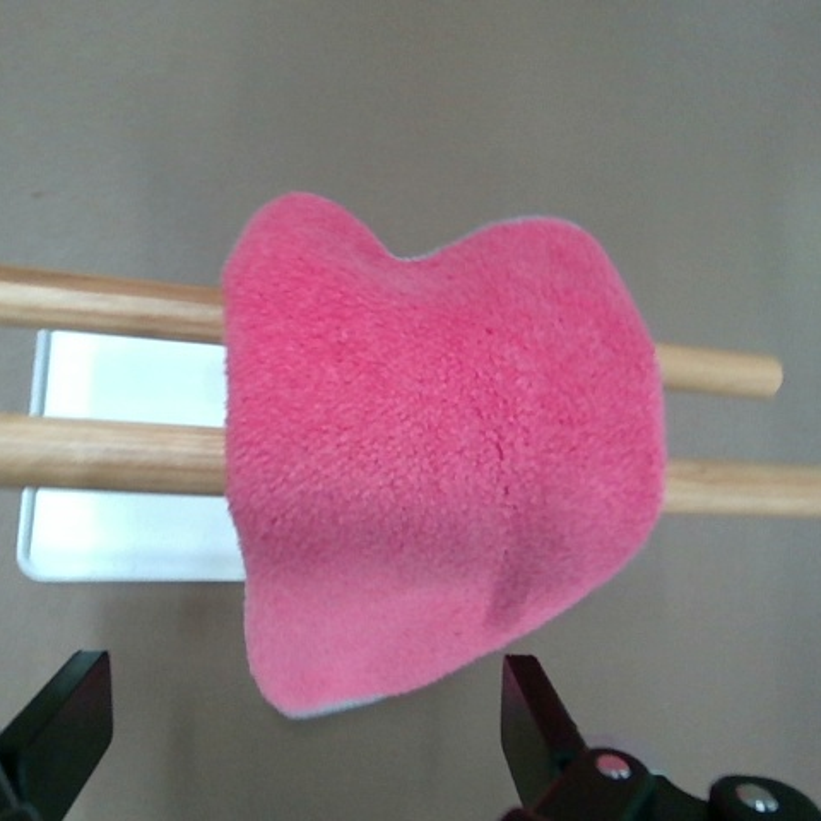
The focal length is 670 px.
### How wide is the fleece, so I know how far to open the claw? Roughly is fine. Tell me briefly.
Probably around 90 millimetres.

